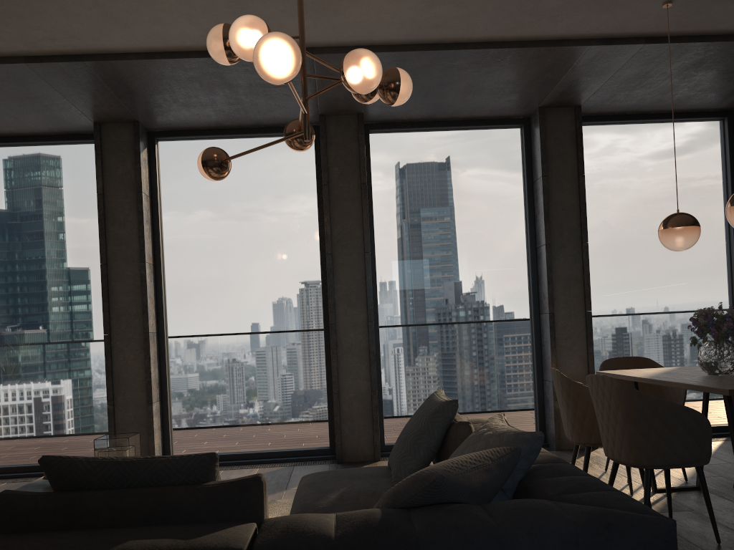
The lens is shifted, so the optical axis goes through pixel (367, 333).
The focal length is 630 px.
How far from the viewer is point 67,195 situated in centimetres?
564

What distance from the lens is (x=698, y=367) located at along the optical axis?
414cm

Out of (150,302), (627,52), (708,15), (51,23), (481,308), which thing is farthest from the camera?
(481,308)

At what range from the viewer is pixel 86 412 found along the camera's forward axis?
5.64 m

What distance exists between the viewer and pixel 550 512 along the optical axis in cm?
169

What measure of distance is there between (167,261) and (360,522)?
4.52m

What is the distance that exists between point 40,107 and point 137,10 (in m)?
1.78

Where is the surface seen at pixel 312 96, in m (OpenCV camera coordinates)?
(-0.26, -1.14, 3.05)

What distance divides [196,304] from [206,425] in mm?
1098

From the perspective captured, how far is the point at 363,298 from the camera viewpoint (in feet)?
18.0

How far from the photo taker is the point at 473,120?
5759 millimetres

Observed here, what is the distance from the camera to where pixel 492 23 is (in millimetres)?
4081

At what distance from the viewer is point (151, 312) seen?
5467mm

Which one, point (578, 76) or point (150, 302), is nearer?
point (578, 76)

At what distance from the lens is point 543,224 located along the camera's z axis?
5.54m

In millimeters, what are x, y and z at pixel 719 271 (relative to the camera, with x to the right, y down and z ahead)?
(3278, -577, 5891)

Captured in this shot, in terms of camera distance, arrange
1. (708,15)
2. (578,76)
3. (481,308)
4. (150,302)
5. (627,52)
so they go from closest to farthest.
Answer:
(708,15) → (627,52) → (578,76) → (150,302) → (481,308)

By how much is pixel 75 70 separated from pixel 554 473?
13.5ft

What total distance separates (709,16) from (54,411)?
5.92 m

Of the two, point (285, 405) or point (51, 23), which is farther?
point (285, 405)

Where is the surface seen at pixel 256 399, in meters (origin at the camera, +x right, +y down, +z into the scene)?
(-1.00, 0.60, 5.70)

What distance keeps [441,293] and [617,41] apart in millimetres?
2413

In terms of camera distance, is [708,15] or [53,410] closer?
[708,15]
